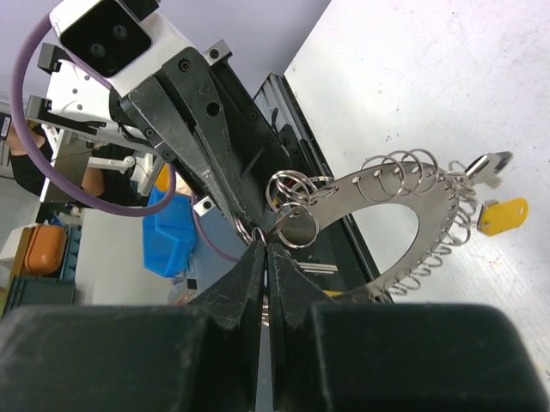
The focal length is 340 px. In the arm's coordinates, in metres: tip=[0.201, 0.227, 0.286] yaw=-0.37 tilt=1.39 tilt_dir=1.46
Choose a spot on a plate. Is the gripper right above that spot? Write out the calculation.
Plate: pixel (391, 221)
Where the gripper would land: (528, 296)
Error right in the picture ≈ -0.133 m
Error up in the picture ≈ 0.109 m
Picture right, in the arm's axes = (cos(yaw), sin(yaw)) = (cos(-0.37), sin(-0.37)) = (0.932, -0.362)
Picture up, in the arm's axes = (-sin(yaw), cos(yaw)) = (0.362, 0.932)
Move = error right · picture right + error up · picture up = -0.133 · (0.932, -0.362) + 0.109 · (0.362, 0.932) = (-0.084, 0.150) m
Target = tip + move = (0.201, 0.227) + (-0.084, 0.150) = (0.117, 0.377) m
Length of the move = √((-0.084)² + 0.150²) = 0.172 m
Lined up (within 0.02 m)? 0.172 ≥ 0.02, so no
